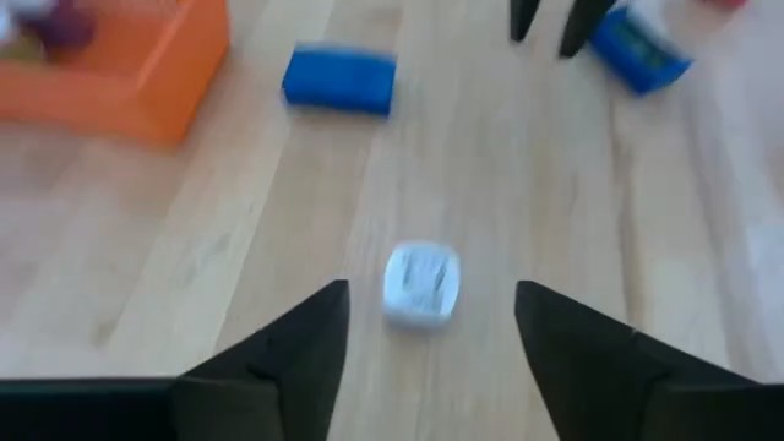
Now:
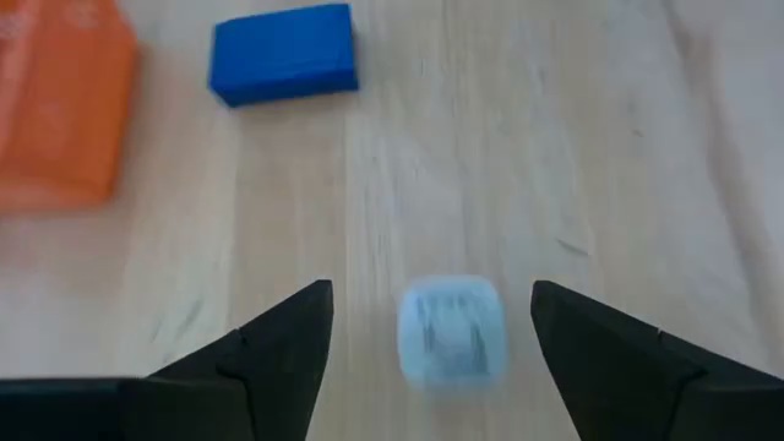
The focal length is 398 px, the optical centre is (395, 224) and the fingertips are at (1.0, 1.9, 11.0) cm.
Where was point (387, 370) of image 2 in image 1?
[364, 315]
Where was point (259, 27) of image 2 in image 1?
[329, 58]
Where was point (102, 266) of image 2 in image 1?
[156, 193]
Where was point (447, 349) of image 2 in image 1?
[417, 289]
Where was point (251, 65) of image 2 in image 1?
[317, 81]
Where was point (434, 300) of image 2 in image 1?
[415, 255]
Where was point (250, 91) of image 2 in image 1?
[311, 96]
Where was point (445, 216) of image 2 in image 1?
[429, 218]
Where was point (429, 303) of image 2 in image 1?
[411, 255]
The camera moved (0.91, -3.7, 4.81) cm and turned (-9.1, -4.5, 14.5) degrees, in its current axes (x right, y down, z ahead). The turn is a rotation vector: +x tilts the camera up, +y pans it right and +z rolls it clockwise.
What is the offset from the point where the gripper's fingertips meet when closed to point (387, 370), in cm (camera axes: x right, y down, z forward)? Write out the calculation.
Match in image 1: (364, 315)
Lens distortion: small
Without the rotation = (364, 315) rotated by (9.1, 4.5, -14.5) degrees = (411, 252)
Parallax in y = 252 - 370 = -118 px
Pixels from centre = 252 - 224 = 28 px
Depth = (focal length * move down - pixels from centre * move ahead) / parallax = (398 * (-3.7) - 28 * 4.81) / (-118) = (-1472.6 - 134.68) / (-118) = -1607.28 / (-118) = 13.6 cm
Right of the camera = (x - centre x) * depth / focal length = (387 - 395) * 13.6 / 398 = -0.3 cm
Down from the camera = (y - centre y) * depth / focal length = (370 - 224) * 13.6 / 398 = 5.0 cm
From the fingertips = (right, down, depth) - fingertips = (-0.3, 5.0, 13.6) - (1.0, 1.9, 11.0) = (-1.3, 3.1, 2.6) cm
Between the fingers? no
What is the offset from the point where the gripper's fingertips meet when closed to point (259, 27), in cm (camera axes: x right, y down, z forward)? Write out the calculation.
Match in image 1: (329, 58)
Lens distortion: small
Without the rotation = (329, 58) rotated by (9.1, 4.5, -14.5) degrees = (306, 2)
Parallax in x = 306 - 259 = 47 px
Pixels from centre = 306 - 395 = -89 px
Depth = (focal length * move right - pixels from centre * move ahead) / parallax = (398 * 0.91 - (-89) * 4.81) / 47 = (362.18 - (-428.09)) / 47 = 790.27 / 47 = 16.8 cm
Right of the camera = (x - centre x) * depth / focal length = (259 - 395) * 16.8 / 398 = -5.7 cm
Down from the camera = (y - centre y) * depth / focal length = (27 - 224) * 16.8 / 398 = -8.3 cm
From the fingertips = (right, down, depth) - fingertips = (-5.7, -8.3, 16.8) - (1.0, 1.9, 11.0) = (-6.7, -10.2, 5.8) cm
Between the fingers? no
